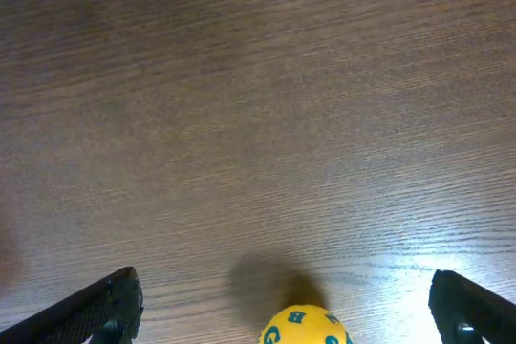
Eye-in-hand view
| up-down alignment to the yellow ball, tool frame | Down: 3.8 inches |
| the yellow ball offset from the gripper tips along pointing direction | 2.5 inches |
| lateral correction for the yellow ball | Right: 0.3 inches |
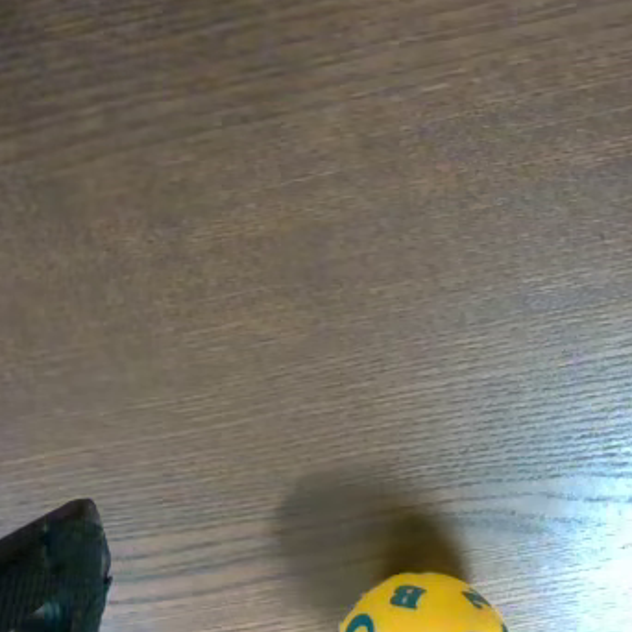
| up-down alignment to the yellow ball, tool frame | Down: 3.8 inches |
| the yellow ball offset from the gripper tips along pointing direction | 2.5 inches |
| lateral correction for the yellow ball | Right: 0.3 inches |
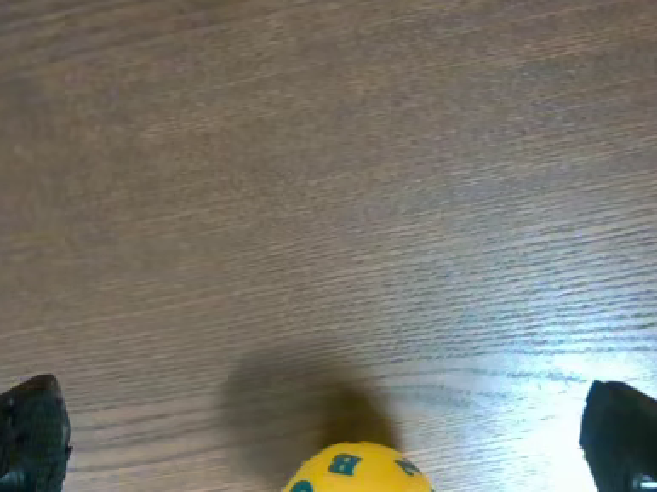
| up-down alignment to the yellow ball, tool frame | Down: 3.8 inches |
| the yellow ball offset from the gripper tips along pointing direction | 2.5 inches |
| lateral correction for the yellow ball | Right: 0.3 inches |
